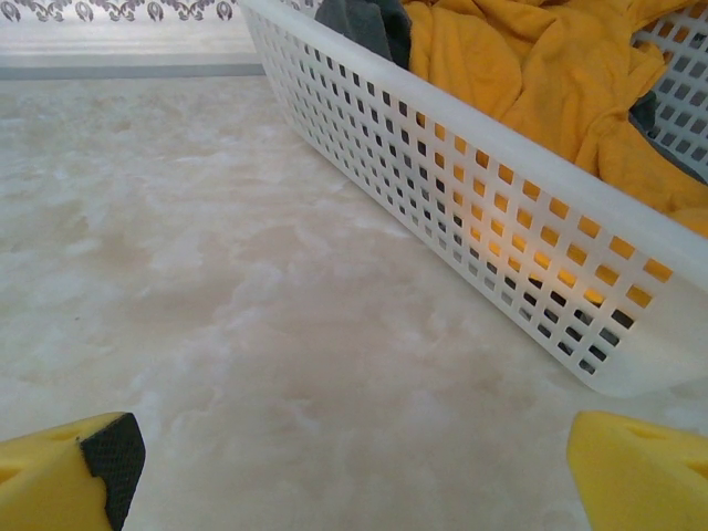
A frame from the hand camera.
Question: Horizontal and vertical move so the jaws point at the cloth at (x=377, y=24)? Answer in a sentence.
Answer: Aiming the tool tip at the cloth at (x=377, y=24) without moving forward requires 0.012m to the right and 0.088m up.

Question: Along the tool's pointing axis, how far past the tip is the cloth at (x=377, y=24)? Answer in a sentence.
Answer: In the gripper's forward direction, the gap from the tips to the cloth at (x=377, y=24) measures 0.172m.

